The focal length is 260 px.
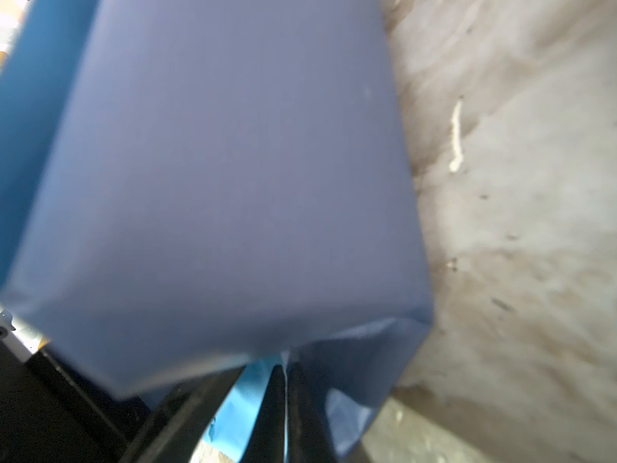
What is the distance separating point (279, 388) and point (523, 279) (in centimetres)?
6.8

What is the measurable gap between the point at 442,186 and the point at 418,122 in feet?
0.070

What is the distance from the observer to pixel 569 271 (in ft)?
0.178

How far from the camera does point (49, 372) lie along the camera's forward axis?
0.095 meters

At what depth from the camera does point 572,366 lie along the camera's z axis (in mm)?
52

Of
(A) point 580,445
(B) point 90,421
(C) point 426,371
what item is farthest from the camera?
(B) point 90,421

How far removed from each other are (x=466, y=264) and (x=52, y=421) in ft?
0.491

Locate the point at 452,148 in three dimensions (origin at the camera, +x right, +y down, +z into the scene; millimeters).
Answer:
(39, -21, 74)

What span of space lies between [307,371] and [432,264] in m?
0.058

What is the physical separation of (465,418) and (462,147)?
6.2 centimetres

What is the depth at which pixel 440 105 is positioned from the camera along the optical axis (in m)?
0.078

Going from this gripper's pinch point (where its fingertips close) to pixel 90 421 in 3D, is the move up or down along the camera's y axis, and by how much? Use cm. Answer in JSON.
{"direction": "down", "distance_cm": 2.2}

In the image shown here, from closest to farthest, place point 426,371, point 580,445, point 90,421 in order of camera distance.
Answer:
1. point 580,445
2. point 426,371
3. point 90,421

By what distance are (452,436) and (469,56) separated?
0.297ft

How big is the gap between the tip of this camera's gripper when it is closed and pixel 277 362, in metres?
0.018

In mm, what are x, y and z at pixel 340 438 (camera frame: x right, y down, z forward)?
(10, 63, 86)

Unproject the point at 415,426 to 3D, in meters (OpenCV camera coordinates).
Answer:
(0.028, 0.048, 0.072)

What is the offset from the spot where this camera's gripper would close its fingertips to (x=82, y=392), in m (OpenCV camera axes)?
(-0.082, 0.011, 0.003)

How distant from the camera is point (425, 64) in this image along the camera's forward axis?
0.083 m

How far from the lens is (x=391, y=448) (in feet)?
0.250

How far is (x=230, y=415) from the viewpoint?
0.435 feet

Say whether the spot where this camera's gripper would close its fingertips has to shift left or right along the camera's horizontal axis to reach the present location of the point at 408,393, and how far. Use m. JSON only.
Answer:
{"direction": "right", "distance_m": 0.036}

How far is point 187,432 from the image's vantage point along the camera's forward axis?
0.072 meters

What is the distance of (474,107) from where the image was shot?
7.1 centimetres

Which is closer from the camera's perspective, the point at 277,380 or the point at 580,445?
the point at 580,445

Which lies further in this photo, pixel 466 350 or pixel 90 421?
pixel 90 421
